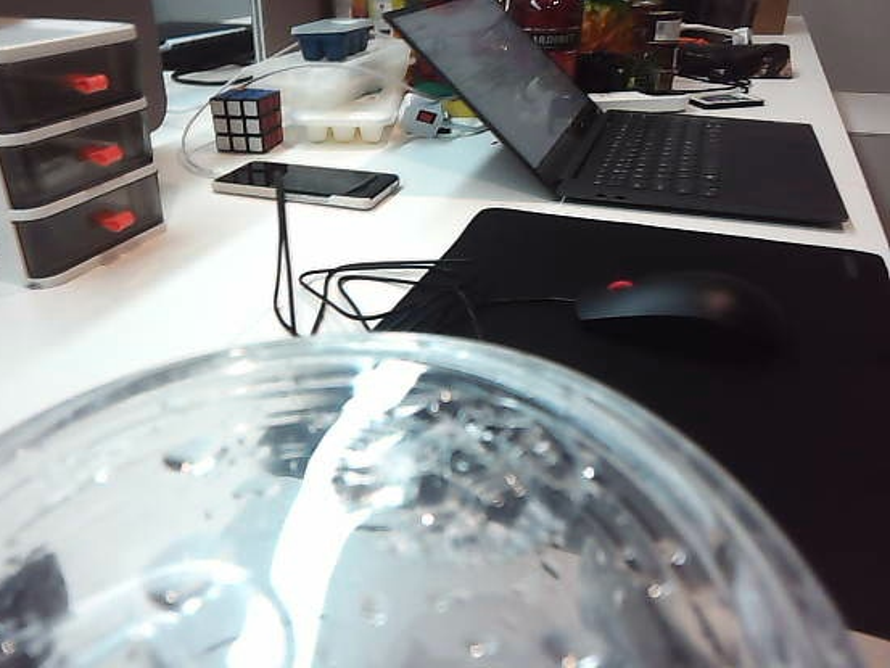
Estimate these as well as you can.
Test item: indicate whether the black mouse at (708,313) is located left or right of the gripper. Right
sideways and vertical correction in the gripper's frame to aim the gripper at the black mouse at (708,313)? Right 178 mm and down 124 mm
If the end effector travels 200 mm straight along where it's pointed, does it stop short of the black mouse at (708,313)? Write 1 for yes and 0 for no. 1
